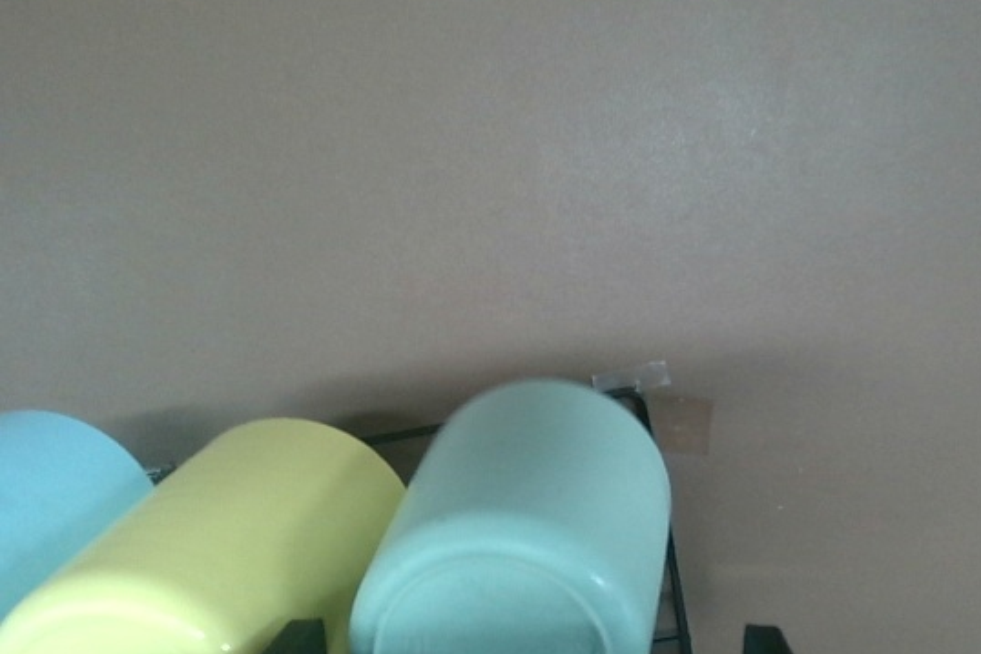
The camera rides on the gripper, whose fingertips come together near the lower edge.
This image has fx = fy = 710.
Q: Lateral offset direction of the light blue cup @ (x=53, y=487) relative to the TCP: left or right? Tell me briefly.
A: Left, I think.
Q: how far in front of the tool tip is the light blue cup @ (x=53, y=487), along the approach
A rough figure will do. Tell me briefly.
A: Roughly 3 centimeters.
Q: Check whether the pale mint-green cup @ (x=520, y=565) sits less than 2 centimeters away from the jaw tips.
A: No.
Q: Does pointing the jaws straight at the yellow cup @ (x=203, y=572) require an upward or a downward shift in the gripper camera image? Tell me briefly.
A: Up, in the image.
